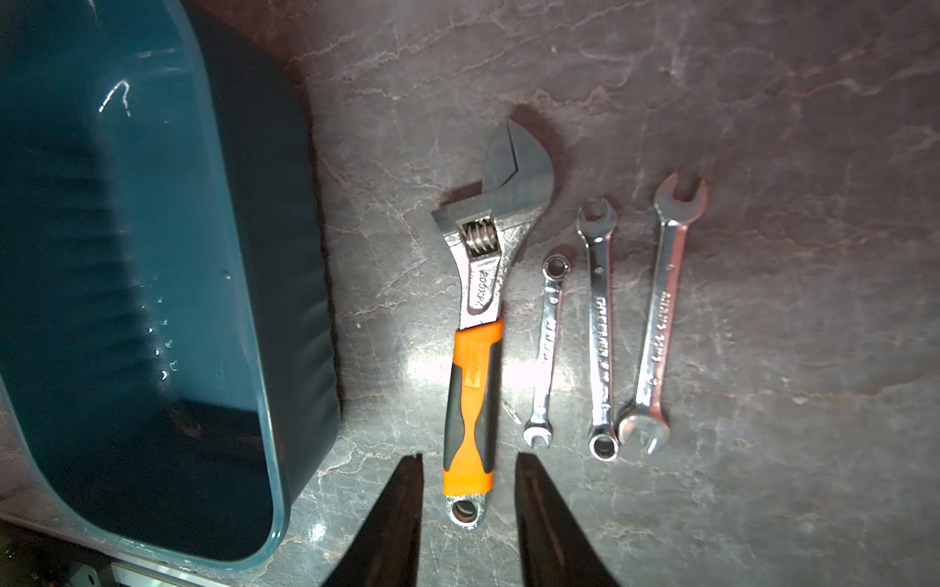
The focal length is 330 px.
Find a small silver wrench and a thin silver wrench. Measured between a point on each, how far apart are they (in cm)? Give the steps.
Small silver wrench: at (644, 418), depth ≈ 16.1 cm
Thin silver wrench: at (595, 231), depth ≈ 14.9 cm
Difference across the image ≈ 8.8 cm
Depth difference = 16.1 - 14.9 = 1.2 cm
Straight-line distance = √(difference across the image² + depth difference²) = √(8.8² + 1.2²) = 8.9 cm
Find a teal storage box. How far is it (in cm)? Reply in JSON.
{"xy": [168, 373], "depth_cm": 22.4}
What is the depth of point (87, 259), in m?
0.191
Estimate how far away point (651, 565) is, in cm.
18.0
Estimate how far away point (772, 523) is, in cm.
16.0
